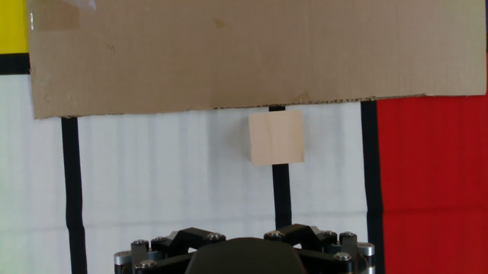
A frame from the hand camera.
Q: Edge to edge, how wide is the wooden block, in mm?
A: 59
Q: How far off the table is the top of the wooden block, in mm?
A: 54
